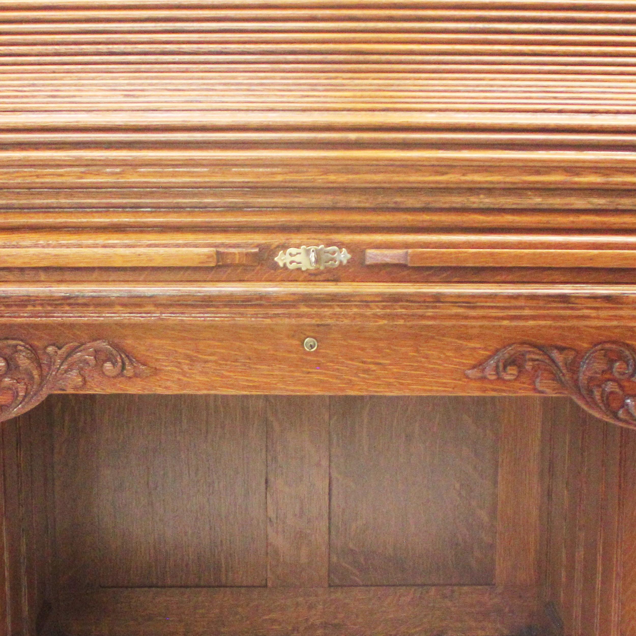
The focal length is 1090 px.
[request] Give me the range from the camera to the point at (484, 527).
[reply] 195.6 cm.
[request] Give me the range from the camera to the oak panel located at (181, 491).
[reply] 195.3 cm.
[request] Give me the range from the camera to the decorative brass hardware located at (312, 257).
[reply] 141.5 cm.
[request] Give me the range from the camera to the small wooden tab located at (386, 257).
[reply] 141.2 cm.
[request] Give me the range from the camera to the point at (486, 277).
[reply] 142.0 cm.
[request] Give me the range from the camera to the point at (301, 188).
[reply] 141.0 cm.
